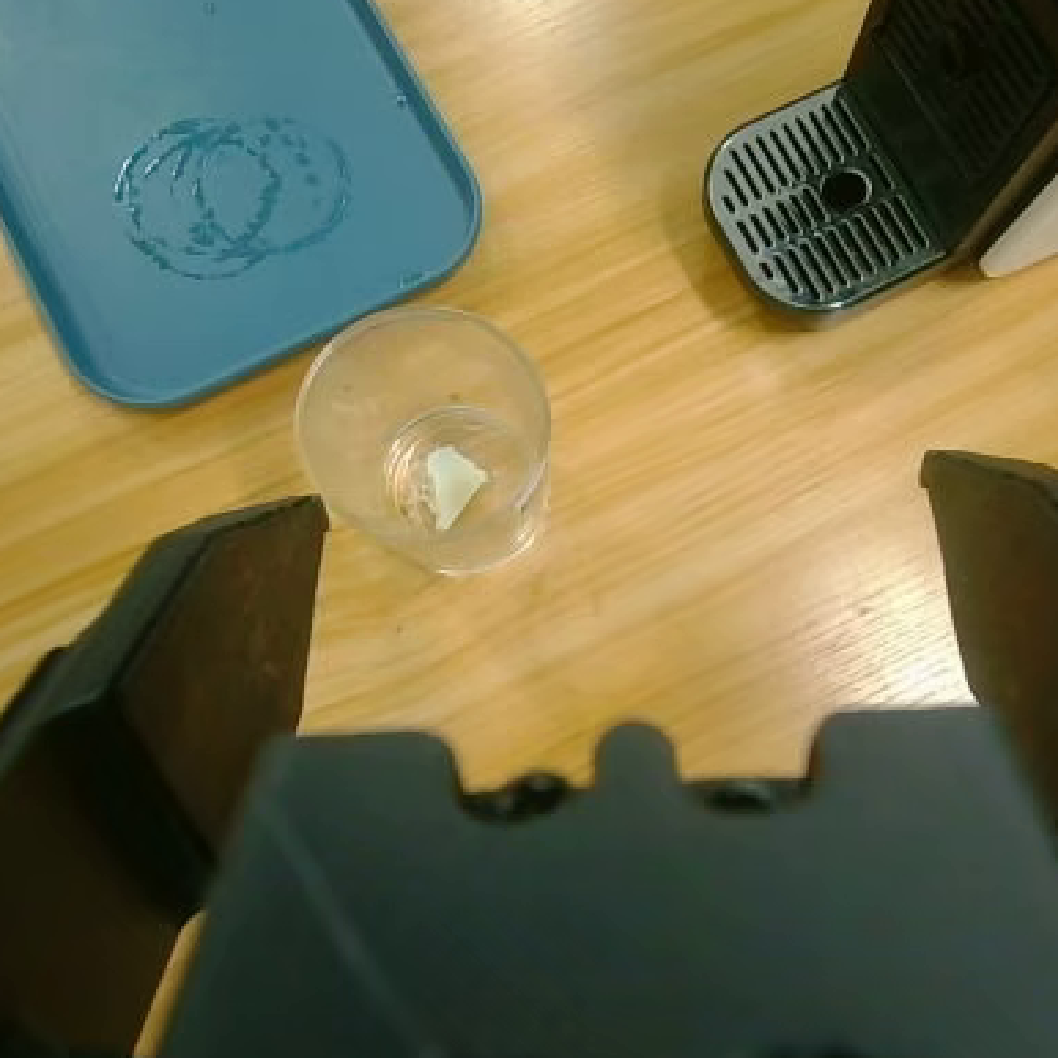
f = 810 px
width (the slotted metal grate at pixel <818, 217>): 7.3 centimetres
